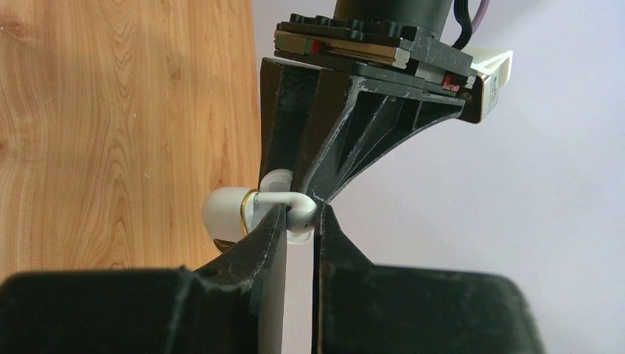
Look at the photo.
Can you tell me which is farther away, the spot at (541, 267) or the spot at (151, 220)?
spot at (541, 267)
How far into the scene is the spot at (309, 109), counting from the camera, in cm? Just the number.
16.9
between the spot at (281, 257) and the spot at (356, 35) which is further from camera
spot at (356, 35)
Nearer to camera: the spot at (371, 91), or the spot at (250, 59)?
spot at (371, 91)
